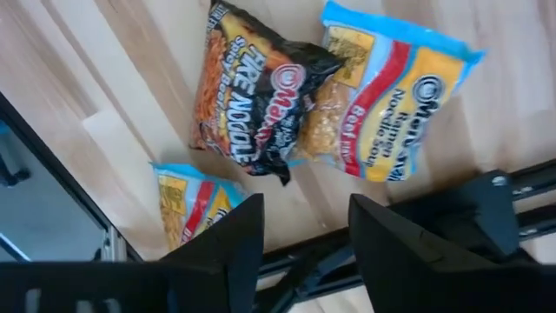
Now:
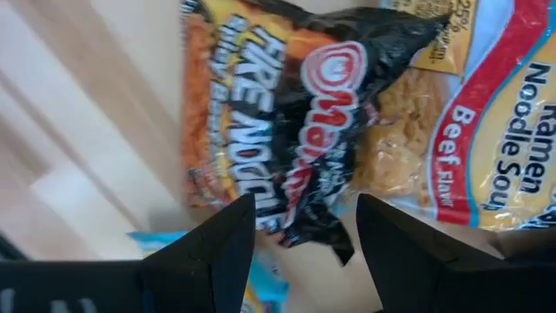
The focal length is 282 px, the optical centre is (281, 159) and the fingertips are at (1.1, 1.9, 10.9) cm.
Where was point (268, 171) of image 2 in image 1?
[247, 128]
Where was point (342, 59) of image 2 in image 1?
[292, 73]
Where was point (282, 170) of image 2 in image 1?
[255, 128]
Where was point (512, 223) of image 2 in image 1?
[380, 176]
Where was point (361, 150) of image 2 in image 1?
[304, 124]
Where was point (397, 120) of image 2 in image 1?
[325, 109]
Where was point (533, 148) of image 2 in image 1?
[390, 133]
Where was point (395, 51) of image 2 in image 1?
[318, 73]
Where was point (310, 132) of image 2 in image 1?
[272, 108]
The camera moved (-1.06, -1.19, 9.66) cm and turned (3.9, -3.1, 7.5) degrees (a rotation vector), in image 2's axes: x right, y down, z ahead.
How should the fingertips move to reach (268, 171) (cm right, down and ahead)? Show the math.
Match in image 1: (247, 128)
Lens distortion: small
Without the rotation = (247, 128) rotated by (-3.9, 3.1, -7.5) degrees = (260, 151)
Shift in y = 151 − 171 = -20 px
Pixels from centre = 151 − 159 = -8 px
Depth = (focal length × move down − pixels from centre × move ahead) / shift = (282 × (-1.19) − (-8) × 9.66) / (-20) = (-335.58 − (-77.28)) / (-20) = -258.3 / (-20) = 12.9 cm
Right of the camera = (x − centre x) × depth / focal length = (268 − 281) × 12.9 / 282 = -0.6 cm
Down from the camera = (y − centre y) × depth / focal length = (171 − 159) × 12.9 / 282 = 0.5 cm
Offset = (right, down, depth) − fingertips = (-0.6, 0.5, 12.9) − (1.1, 1.9, 10.9) = (-1.7, -1.4, 2.0) cm
Between the fingers? no
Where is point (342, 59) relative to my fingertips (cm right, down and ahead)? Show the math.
Match in image 1: (292, 73)
Lens distortion: small
Without the rotation = (292, 73) rotated by (-3.9, 3.1, -7.5) degrees = (297, 92)
Shift in x = 297 − 342 = -45 px
Pixels from centre = 297 − 281 = 16 px
Depth = (focal length × move right − pixels from centre × move ahead) / shift = (282 × (-1.06) − 16 × 9.66) / (-45) = (-298.92 − 154.56) / (-45) = -453.48 / (-45) = 10.1 cm
Right of the camera = (x − centre x) × depth / focal length = (342 − 281) × 10.1 / 282 = 2.2 cm
Down from the camera = (y − centre y) × depth / focal length = (59 − 159) × 10.1 / 282 = -3.6 cm
Offset = (right, down, depth) − fingertips = (2.2, -3.6, 10.1) − (1.1, 1.9, 10.9) = (1.1, -5.5, -0.8) cm
Between the fingers? no
